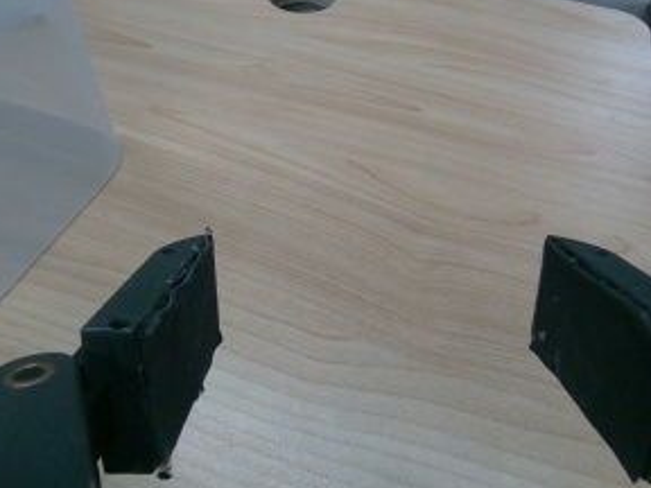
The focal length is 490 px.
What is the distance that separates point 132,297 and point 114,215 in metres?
0.168

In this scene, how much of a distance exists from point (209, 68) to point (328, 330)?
7.54 inches

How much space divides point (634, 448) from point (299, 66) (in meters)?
0.280

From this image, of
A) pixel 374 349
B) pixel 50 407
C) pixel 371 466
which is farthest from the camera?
pixel 374 349

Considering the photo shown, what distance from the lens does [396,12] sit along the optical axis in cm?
35.2

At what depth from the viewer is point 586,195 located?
246 millimetres

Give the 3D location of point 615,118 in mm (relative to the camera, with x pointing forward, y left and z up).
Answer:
(286, -172, 74)

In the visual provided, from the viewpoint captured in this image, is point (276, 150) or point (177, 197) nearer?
point (177, 197)

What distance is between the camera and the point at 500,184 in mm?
249

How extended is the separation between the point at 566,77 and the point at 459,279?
0.183m

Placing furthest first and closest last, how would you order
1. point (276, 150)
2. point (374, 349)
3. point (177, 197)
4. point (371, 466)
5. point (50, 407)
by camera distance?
point (276, 150)
point (177, 197)
point (374, 349)
point (371, 466)
point (50, 407)

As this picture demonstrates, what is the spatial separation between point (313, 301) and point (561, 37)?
278 millimetres

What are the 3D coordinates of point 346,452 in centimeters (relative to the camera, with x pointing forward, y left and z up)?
(16.8, -0.7, -7.1)

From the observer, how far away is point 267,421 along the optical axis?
17.4 centimetres

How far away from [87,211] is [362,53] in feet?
0.641

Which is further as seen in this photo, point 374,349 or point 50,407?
point 374,349

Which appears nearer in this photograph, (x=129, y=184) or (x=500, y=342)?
(x=500, y=342)

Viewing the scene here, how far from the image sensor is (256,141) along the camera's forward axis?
0.262 m

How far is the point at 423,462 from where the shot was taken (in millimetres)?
167

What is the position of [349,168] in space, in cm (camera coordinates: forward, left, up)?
(25.2, -1.2, 3.9)

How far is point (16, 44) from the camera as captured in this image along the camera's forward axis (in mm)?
170

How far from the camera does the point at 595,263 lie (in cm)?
8.5

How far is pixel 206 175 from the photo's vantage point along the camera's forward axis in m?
0.246
